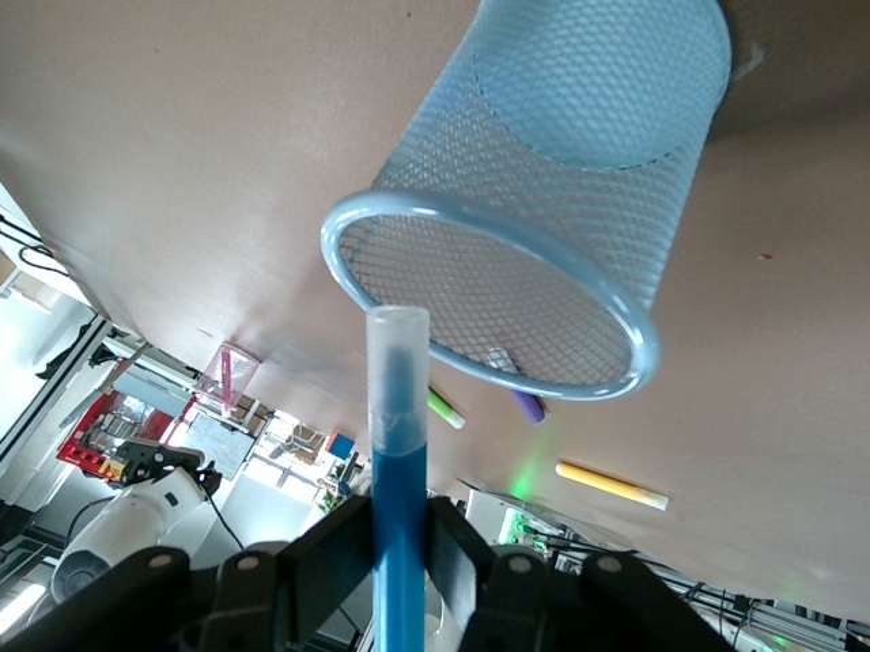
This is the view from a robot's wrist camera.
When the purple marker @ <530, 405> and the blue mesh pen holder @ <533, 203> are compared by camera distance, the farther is the purple marker.
